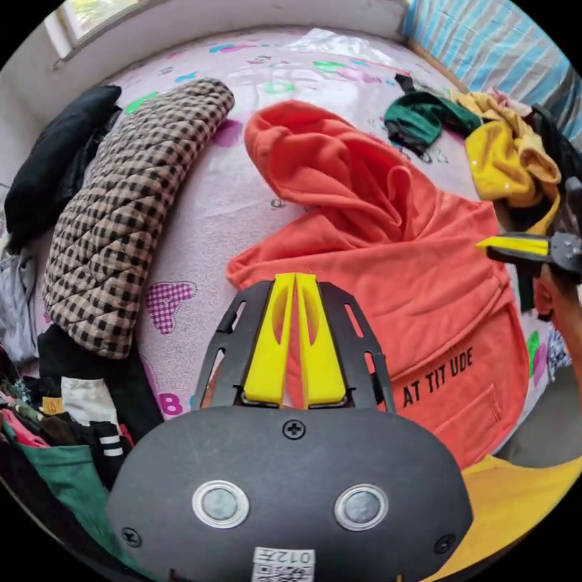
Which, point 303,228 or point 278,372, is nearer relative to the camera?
point 278,372

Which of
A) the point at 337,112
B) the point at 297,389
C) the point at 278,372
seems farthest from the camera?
the point at 337,112

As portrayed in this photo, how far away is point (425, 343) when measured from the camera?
0.24m

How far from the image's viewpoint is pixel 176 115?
0.725 feet

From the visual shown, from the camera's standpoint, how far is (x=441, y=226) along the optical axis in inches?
11.11

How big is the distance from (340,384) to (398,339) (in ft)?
0.70

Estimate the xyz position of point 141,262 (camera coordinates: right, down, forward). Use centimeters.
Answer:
(-20.7, -3.7, 22.7)

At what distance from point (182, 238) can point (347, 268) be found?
251 millimetres

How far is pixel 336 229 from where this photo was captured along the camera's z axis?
26.1 centimetres

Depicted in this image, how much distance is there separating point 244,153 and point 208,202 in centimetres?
12.3

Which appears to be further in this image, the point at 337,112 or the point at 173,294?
the point at 337,112

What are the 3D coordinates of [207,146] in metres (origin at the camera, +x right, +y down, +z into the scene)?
(-0.167, -0.287, 0.312)

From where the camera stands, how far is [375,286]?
250 millimetres

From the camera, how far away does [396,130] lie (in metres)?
0.31

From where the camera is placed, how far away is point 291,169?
246mm

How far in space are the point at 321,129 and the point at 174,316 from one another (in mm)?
381

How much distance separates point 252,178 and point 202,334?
0.854 feet

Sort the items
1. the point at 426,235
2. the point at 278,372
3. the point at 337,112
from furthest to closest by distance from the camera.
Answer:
the point at 337,112
the point at 426,235
the point at 278,372

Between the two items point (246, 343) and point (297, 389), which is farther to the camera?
point (297, 389)

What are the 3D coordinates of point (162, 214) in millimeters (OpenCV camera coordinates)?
(-191, -112, 245)

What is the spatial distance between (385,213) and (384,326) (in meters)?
0.15

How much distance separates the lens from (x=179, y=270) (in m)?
0.27

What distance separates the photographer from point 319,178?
244 millimetres
